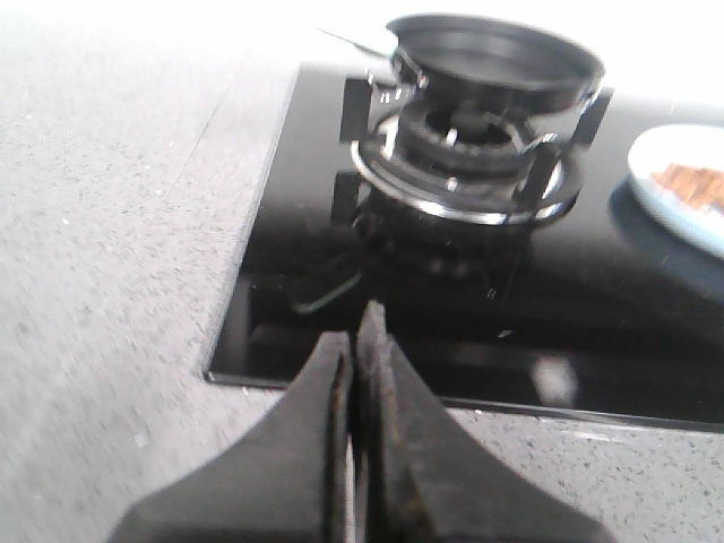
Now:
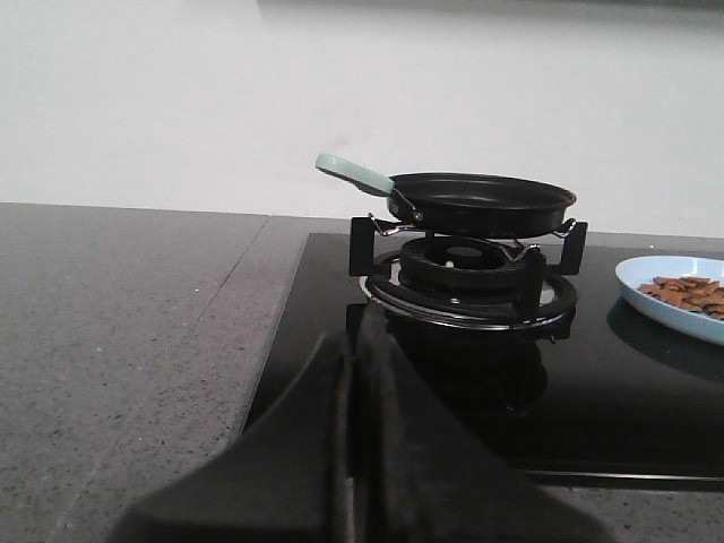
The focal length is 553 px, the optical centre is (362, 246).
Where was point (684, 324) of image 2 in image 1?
[689, 224]
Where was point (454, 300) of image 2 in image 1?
[451, 180]
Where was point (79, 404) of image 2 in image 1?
[45, 292]
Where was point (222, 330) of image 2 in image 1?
[198, 202]
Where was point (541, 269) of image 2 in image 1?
[550, 165]
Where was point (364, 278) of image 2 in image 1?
[356, 144]
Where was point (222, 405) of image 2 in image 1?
[196, 302]
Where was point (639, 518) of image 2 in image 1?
[600, 457]
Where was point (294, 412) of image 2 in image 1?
on the gripper
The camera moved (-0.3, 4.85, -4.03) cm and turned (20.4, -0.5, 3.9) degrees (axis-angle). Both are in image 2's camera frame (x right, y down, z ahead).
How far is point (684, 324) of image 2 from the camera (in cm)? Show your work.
In image 1: (689, 224)
Lens distortion: small
Without the rotation = (689, 224) rotated by (-20.4, 0.5, -3.9) degrees = (715, 403)
Disparity in y = 403 − 324 = 79 px
Pixels from centre = 403 − 246 = 157 px
Depth = (focal length × move down − pixels from centre × move ahead) ÷ disparity = (553 × 4.85 − 157 × (-4.03)) ÷ 79 = (2682.05 − (-632.71)) ÷ 79 = 3314.76 ÷ 79 = 42.0 cm
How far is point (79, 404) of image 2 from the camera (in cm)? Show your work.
In image 1: (45, 292)
Lens distortion: small
Without the rotation = (45, 292) rotated by (-20.4, 0.5, -3.9) degrees = (29, 530)
Disparity in y = 530 − 404 = 126 px
Pixels from centre = 530 − 246 = 284 px
Depth = (focal length × move down − pixels from centre × move ahead) ÷ disparity = (553 × 4.85 − 284 × (-4.03)) ÷ 126 = (2682.05 − (-1144.52)) ÷ 126 = 3826.57 ÷ 126 = 30.4 cm
